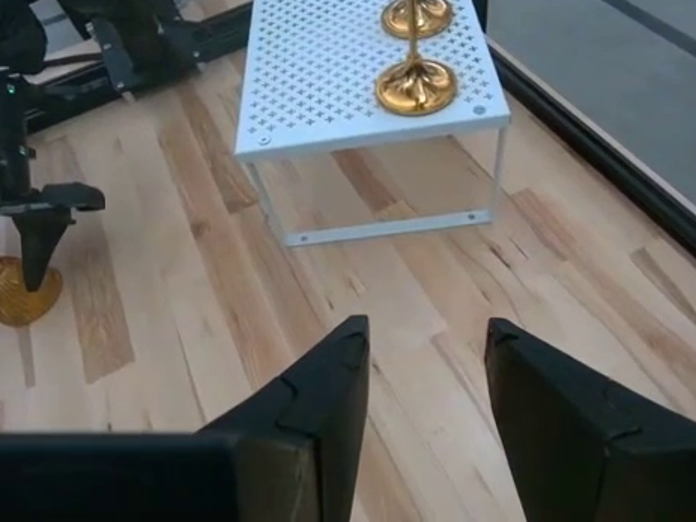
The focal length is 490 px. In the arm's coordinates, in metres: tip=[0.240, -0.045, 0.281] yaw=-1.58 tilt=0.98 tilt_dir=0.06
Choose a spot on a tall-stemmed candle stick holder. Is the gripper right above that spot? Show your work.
Tall-stemmed candle stick holder: at (417, 86)
Where the gripper would land: (442, 516)
Error right in the image ≈ 0.001 m
Error up in the image ≈ 0.283 m
Image right, in the arm's axes = (cos(yaw), sin(yaw)) = (cos(-1.58), sin(-1.58)) = (-0.009, -1.000)
Image up, in the arm's axes = (-sin(yaw), cos(yaw)) = (1.000, -0.009)
Move = error right · image right + error up · image up = 0.001 · (-0.009, -1.000) + 0.283 · (1.000, -0.009) = (0.283, -0.004) m
Target = tip + move = (0.240, -0.045) + (0.283, -0.004) = (0.523, -0.049) m
Length of the move = √(0.283² + (-0.004)²) = 0.283 m
Lined up (within 0.02 m)? 0.283 ≥ 0.02, so no
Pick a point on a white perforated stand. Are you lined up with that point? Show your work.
White perforated stand: at (323, 48)
Where the gripper would land: (442, 516)
Error right in the image ≈ -0.081 m
Error up in the image ≈ 0.366 m
Image right, in the arm's axes = (cos(yaw), sin(yaw)) = (cos(-1.58), sin(-1.58)) = (-0.009, -1.000)
Image up, in the arm's axes = (-sin(yaw), cos(yaw)) = (1.000, -0.009)
Move = error right · image right + error up · image up = -0.081 · (-0.009, -1.000) + 0.366 · (1.000, -0.009) = (0.367, 0.078) m
Target = tip + move = (0.240, -0.045) + (0.367, 0.078) = (0.607, 0.033) m
Length of the move = √(0.367² + 0.078²) = 0.375 m
Lined up (within 0.02 m)? 0.375 ≥ 0.02, so no
